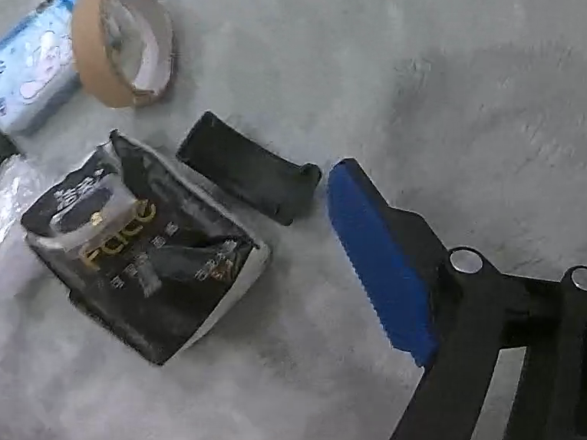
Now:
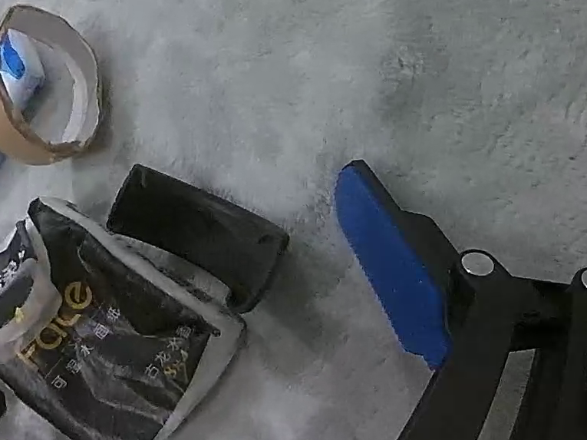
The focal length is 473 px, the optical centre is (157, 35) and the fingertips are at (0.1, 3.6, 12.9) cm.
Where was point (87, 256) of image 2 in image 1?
[156, 179]
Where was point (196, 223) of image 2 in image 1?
[252, 162]
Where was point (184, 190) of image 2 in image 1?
[246, 138]
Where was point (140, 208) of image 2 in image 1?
[205, 147]
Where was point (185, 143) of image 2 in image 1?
[240, 107]
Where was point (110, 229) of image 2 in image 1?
[179, 159]
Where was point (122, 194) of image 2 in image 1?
[192, 133]
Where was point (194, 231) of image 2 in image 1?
[244, 171]
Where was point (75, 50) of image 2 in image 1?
[154, 18]
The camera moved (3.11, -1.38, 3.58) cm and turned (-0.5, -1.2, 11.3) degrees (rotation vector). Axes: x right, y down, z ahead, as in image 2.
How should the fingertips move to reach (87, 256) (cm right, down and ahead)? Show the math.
Match in image 1: (156, 179)
Lens distortion: large, but it mostly cancels out here
With the camera's turn undone = (156, 179) rotated by (0.5, 1.2, -11.3) degrees = (194, 171)
Shift in x = 194 − 87 = 107 px
Pixels from centre = 194 − 157 = 37 px
Depth = (focal length × move right − pixels from centre × move ahead) ÷ shift = (473 × 3.11 − 37 × 3.58) ÷ 107 = (1471.03 − 132.46) ÷ 107 = 1338.57 ÷ 107 = 12.5 cm
Right of the camera ≈ -2.0 cm
Down from the camera ≈ 6.4 cm
Offset = (right, down, depth) − fingertips = (-2.0, 6.4, 12.5) − (0.1, 3.6, 12.9) = (-2.1, 2.8, -0.4) cm
Between the fingers? no
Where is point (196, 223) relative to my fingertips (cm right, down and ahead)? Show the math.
Match in image 1: (252, 162)
Lens distortion: small
With the camera's turn undone = (252, 162) rotated by (0.5, 1.2, -11.3) degrees = (285, 136)
Shift in x = 285 − 196 = 89 px
Pixels from centre = 285 − 157 = 128 px
Depth = (focal length × move right − pixels from centre × move ahead) ÷ shift = (473 × 3.11 − 128 × 3.58) ÷ 89 = (1471.03 − 458.24) ÷ 89 = 1012.79 ÷ 89 = 11.4 cm
Right of the camera ≈ 1.0 cm
Down from the camera ≈ 4.8 cm
Offset = (right, down, depth) − fingertips = (1.0, 4.8, 11.4) − (0.1, 3.6, 12.9) = (0.9, 1.2, -1.5) cm
Between the fingers? yes
